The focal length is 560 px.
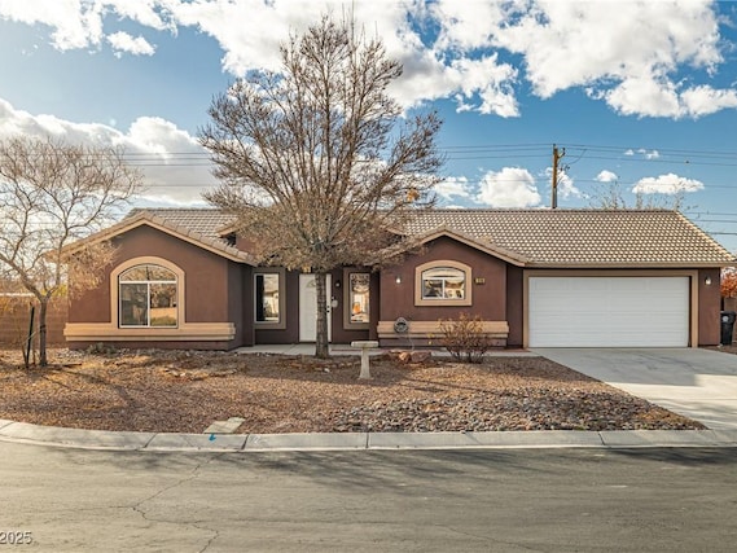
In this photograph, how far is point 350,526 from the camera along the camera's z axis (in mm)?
4748

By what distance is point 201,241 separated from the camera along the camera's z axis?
15891 mm

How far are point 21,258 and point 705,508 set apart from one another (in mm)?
13392

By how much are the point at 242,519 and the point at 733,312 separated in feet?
61.9

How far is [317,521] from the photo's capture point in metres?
4.86

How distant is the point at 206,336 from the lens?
15992mm

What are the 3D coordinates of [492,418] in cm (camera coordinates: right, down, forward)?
(181, 208, 819)

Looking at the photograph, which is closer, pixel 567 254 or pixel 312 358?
pixel 312 358

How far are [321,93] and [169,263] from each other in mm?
6872

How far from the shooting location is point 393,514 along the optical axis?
16.4 ft

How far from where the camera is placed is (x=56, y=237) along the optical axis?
1307cm

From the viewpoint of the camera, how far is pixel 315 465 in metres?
6.47

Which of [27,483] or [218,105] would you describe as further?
[218,105]

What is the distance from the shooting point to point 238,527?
4.74m

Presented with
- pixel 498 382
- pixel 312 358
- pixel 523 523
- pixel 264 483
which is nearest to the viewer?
pixel 523 523

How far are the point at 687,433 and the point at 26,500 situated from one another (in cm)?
795

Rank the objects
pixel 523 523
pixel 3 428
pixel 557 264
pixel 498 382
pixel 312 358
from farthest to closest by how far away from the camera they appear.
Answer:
pixel 557 264, pixel 312 358, pixel 498 382, pixel 3 428, pixel 523 523

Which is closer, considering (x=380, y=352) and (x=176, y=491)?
(x=176, y=491)

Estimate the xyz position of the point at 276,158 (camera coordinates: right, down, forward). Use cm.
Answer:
(-209, -269, 1283)

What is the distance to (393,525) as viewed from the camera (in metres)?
4.77

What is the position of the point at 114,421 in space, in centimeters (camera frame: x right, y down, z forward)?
(-370, 211, 823)

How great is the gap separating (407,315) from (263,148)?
22.3 ft

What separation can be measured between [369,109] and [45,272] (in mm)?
8201
